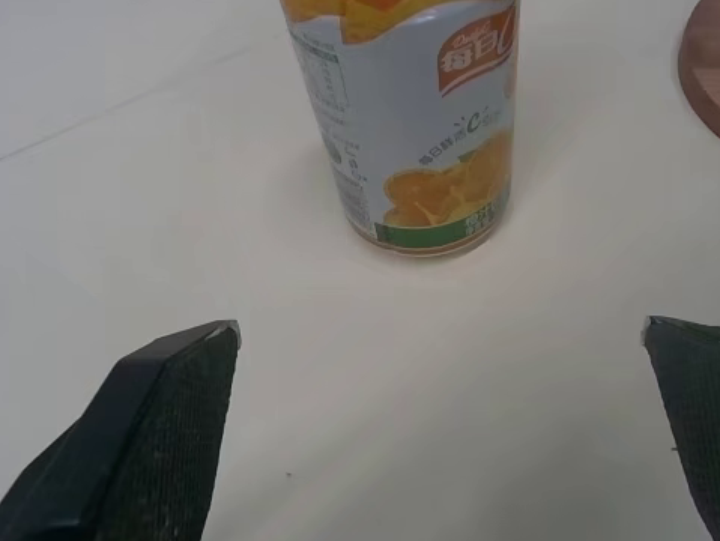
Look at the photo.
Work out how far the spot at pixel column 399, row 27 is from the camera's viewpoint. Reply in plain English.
Close to 136 millimetres.
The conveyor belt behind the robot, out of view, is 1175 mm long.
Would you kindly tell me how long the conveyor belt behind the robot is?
The conveyor belt is 1175 mm long.
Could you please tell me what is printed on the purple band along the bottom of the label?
The band is green, not purple.
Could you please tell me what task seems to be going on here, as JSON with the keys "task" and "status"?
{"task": "approaching an item on the white surface, probably to grasp it", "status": "nothing held yet"}
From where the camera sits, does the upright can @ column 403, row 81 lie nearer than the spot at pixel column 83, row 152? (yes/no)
yes
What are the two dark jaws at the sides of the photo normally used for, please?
Gripping and holding objects.
